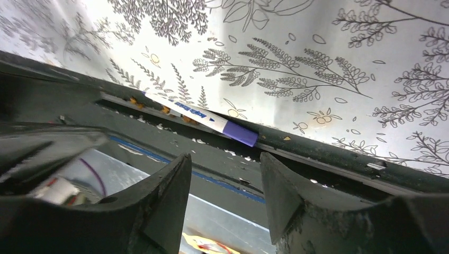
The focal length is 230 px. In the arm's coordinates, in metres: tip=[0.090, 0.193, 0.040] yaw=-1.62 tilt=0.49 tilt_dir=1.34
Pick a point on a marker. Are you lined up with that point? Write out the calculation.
Marker: at (195, 113)
Going straight down, the gripper lands at: (248, 122)
Gap right in the image ≈ -0.056 m
Gap up in the image ≈ -0.020 m, after correcting for the viewing angle (in raw pixels, the point is above the landing spot)
Image right, in the arm's axes = (cos(yaw), sin(yaw)) = (cos(-1.62), sin(-1.62)) = (-0.049, -0.999)
Image up, in the arm's axes = (-sin(yaw), cos(yaw)) = (0.999, -0.049)
Move = gap right × image right + gap up × image up = -0.056 × (-0.049, -0.999) + (-0.020) × (0.999, -0.049) = (-0.017, 0.057) m
Target = tip + move = (0.090, 0.193) + (-0.017, 0.057) = (0.073, 0.250) m
Distance to move = √((-0.017)² + 0.057²) = 0.059 m
Lined up (within 0.02 m)? 0.059 ≥ 0.02, so no
